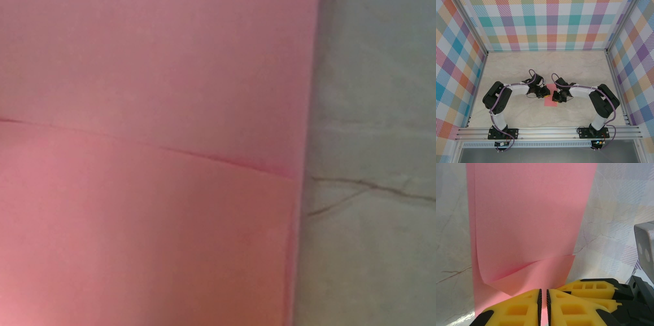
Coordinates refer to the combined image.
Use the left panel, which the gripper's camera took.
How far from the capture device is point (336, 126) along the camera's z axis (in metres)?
0.065

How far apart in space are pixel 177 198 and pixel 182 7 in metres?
0.026

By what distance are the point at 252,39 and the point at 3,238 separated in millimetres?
57

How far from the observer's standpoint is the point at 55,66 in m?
0.075

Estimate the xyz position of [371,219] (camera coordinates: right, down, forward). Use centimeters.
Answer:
(1.9, 0.7, 6.7)

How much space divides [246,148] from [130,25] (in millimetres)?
23

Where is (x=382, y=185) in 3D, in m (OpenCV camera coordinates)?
(0.020, 0.003, 0.066)

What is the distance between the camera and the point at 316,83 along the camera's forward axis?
6.4 cm

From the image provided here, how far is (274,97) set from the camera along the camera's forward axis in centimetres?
6.6

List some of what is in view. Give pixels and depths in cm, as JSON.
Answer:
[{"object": "sheet", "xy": [74, 28], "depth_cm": 7.2}]

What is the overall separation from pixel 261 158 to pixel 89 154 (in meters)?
0.027

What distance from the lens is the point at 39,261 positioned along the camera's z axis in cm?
8.8

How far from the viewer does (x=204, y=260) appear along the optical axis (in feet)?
0.249

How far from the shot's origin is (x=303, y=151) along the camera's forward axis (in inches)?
2.65

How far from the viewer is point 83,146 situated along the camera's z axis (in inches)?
3.03
